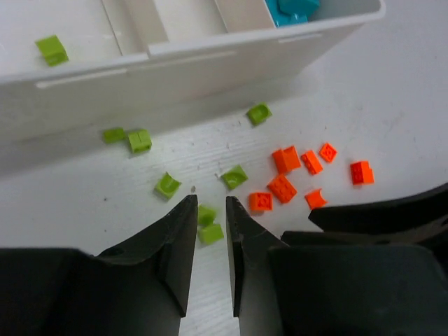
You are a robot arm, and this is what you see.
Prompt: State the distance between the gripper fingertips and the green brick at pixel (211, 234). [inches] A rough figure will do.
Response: Around 3 inches

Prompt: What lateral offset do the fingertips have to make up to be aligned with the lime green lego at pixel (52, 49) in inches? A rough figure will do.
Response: Left by 5 inches

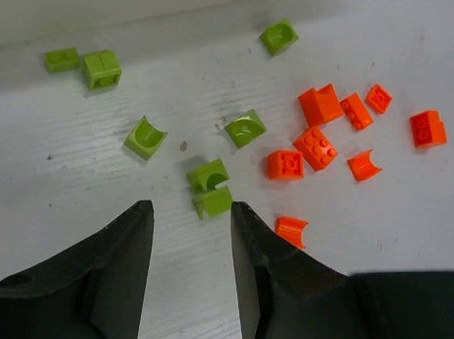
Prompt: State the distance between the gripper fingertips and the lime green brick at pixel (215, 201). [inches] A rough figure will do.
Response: Around 2 inches

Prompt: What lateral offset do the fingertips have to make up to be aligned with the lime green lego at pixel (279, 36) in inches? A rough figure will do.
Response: Right by 2 inches

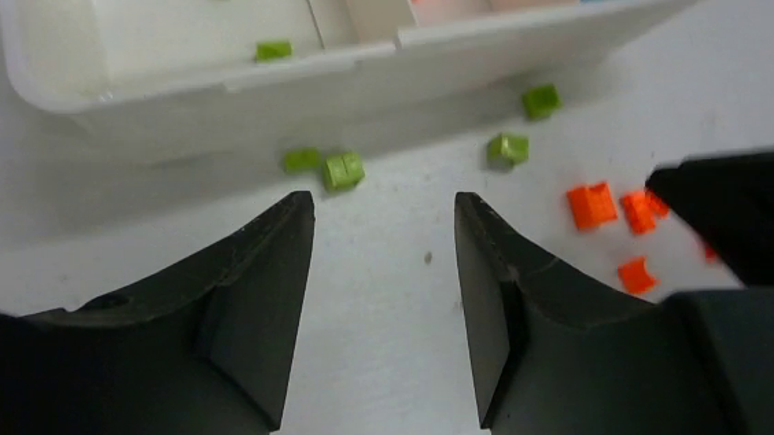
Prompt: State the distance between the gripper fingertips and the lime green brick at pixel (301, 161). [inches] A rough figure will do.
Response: Around 4 inches

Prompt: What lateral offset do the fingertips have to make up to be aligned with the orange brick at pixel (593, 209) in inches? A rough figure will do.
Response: Right by 4 inches

